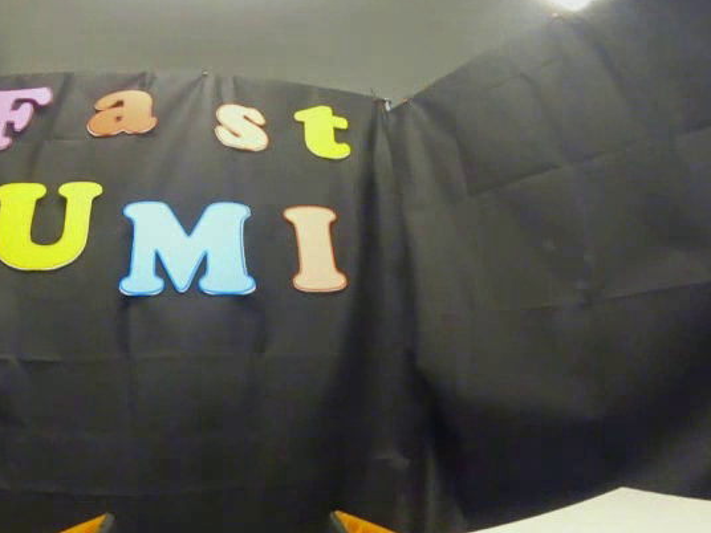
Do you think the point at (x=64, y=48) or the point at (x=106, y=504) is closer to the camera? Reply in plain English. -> The point at (x=106, y=504) is in front.
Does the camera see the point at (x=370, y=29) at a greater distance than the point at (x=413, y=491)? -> yes
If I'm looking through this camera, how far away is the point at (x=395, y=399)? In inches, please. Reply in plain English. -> 43.5 in, roughly.
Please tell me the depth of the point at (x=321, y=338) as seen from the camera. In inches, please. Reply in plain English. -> The depth is 44.3 in.
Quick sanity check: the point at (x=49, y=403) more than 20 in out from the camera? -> yes
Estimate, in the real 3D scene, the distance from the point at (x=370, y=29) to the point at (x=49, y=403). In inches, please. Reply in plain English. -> approx 103.6 in
